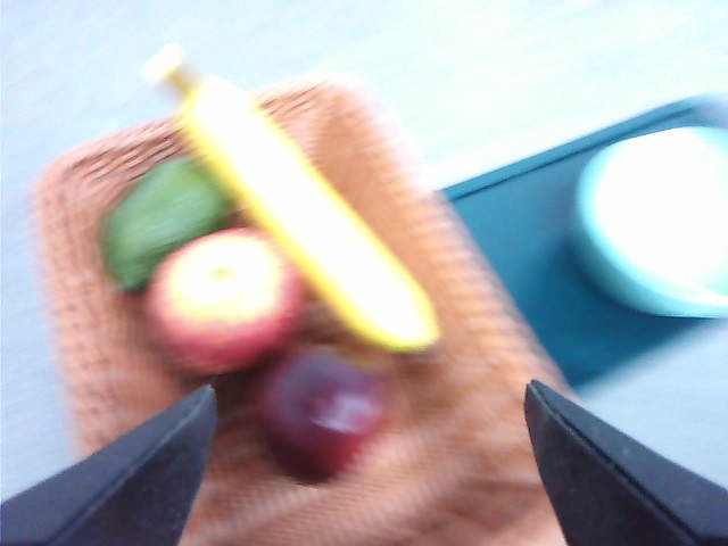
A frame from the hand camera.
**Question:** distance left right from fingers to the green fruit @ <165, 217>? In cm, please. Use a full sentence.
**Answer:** The side-to-side move that centers the gripper on the green fruit @ <165, 217> is 11.1 cm left.

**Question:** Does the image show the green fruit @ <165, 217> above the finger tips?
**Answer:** Yes.

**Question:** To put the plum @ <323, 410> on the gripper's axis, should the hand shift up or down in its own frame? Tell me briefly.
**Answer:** It's down.

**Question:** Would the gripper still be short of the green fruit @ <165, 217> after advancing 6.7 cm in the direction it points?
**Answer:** yes

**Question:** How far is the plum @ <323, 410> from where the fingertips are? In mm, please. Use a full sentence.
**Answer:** Right now, the plum @ <323, 410> is 104 mm from the gripper tips.

